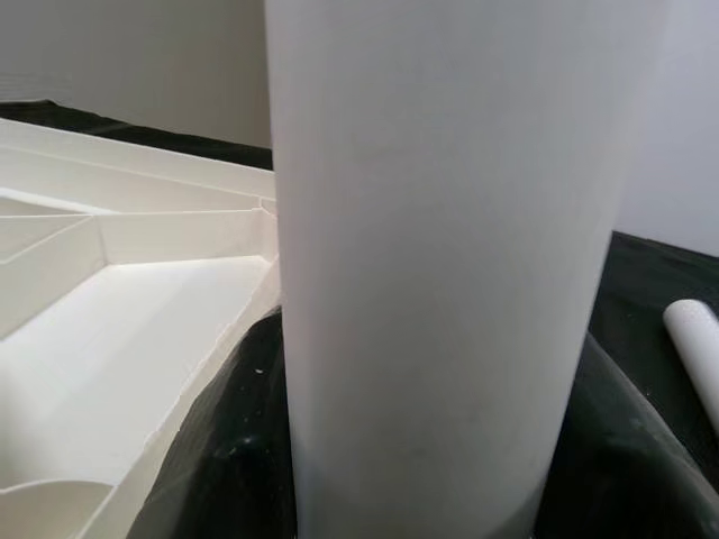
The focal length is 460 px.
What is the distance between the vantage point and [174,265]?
9.47 inches

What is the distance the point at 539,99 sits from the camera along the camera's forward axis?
0.157ft

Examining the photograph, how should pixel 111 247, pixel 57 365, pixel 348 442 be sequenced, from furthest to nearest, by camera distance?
1. pixel 111 247
2. pixel 57 365
3. pixel 348 442

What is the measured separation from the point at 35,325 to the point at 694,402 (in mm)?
305

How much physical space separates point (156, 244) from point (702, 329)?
30.4 centimetres

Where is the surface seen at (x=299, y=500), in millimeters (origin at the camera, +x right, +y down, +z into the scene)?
(-9, 33, 63)

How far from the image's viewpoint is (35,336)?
0.18 meters

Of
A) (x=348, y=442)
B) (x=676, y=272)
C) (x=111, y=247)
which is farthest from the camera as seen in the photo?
(x=676, y=272)

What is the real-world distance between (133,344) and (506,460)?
17.2 centimetres

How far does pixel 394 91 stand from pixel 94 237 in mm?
237

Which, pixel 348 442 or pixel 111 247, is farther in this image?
pixel 111 247

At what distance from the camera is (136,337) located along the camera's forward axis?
0.19 metres

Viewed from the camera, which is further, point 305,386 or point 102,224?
point 102,224

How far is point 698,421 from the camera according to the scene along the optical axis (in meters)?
0.21

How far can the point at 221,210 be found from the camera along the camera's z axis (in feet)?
0.89

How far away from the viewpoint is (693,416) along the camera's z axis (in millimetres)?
217

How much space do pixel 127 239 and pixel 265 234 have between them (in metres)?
0.07

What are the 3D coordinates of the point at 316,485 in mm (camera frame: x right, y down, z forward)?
(-6, 30, 60)

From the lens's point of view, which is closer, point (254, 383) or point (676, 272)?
point (254, 383)

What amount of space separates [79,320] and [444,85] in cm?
20.0

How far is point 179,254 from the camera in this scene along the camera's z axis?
0.24 m

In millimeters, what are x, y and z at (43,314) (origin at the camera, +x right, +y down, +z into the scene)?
(-134, 22, 192)

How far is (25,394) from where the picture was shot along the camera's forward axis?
0.511 ft
